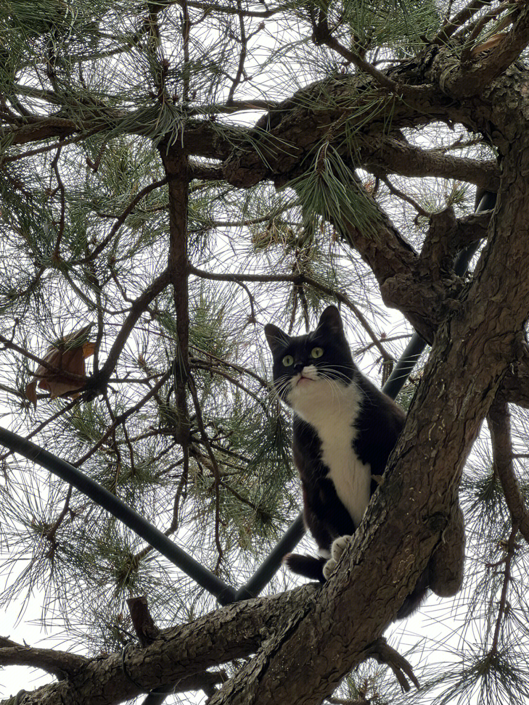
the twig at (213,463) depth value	1.39 metres.
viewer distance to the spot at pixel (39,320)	1.37 metres.
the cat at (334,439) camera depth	1.31 metres.
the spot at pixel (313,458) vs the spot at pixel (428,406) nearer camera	The spot at pixel (428,406).
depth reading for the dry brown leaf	1.35 metres.
